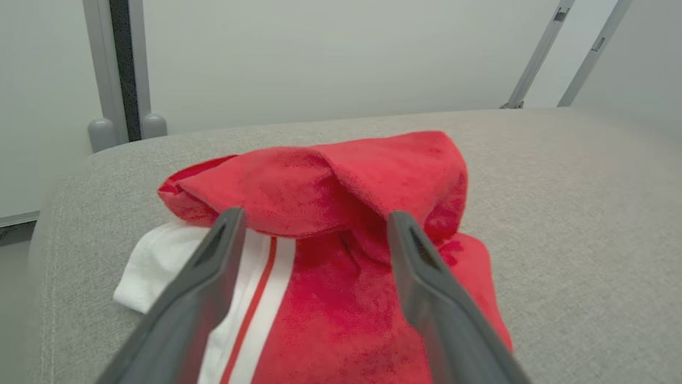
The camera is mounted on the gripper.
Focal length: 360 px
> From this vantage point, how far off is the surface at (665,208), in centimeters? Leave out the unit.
42.5
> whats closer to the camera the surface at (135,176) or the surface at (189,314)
surface at (189,314)
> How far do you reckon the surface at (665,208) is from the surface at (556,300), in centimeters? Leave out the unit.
28.2
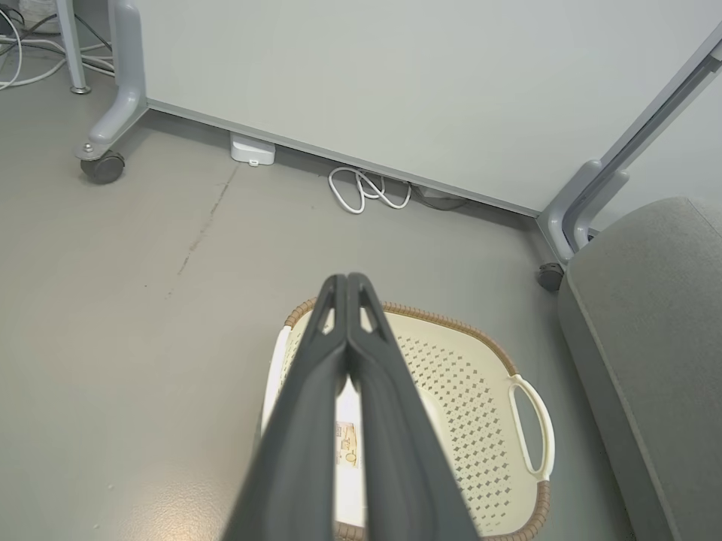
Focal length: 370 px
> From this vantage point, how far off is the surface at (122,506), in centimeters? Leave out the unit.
37.2
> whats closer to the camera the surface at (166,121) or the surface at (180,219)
surface at (180,219)
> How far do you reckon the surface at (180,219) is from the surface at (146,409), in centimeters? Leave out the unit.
33.0
